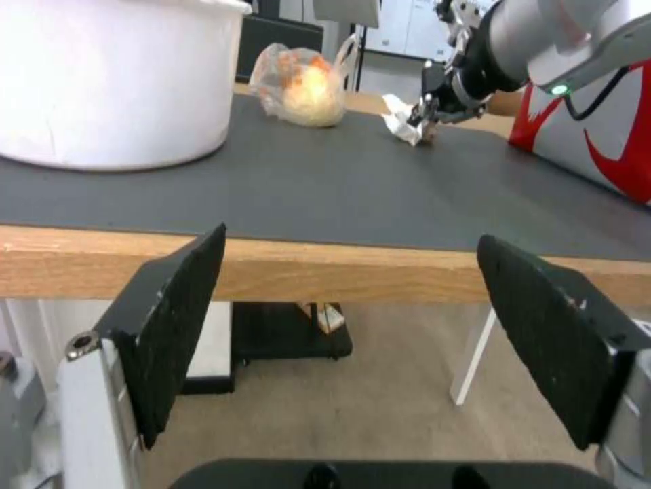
Comparing how far the spot at (398,336) and the crumpled white tissue at (404,127) are from the camera, the farther is the spot at (398,336).
Comparing how far the spot at (417,261) and the spot at (580,136) are from the camera, the nearer is the spot at (417,261).
Weighing the takeout bag at (597,149) against the spot at (237,347) for camera distance, the nearer is the takeout bag at (597,149).
From the camera's viewpoint, the closer of the spot at (39,77) and the spot at (509,166) is the spot at (39,77).
Along the camera's viewing axis, the spot at (466,62) is 35.1 cm out.
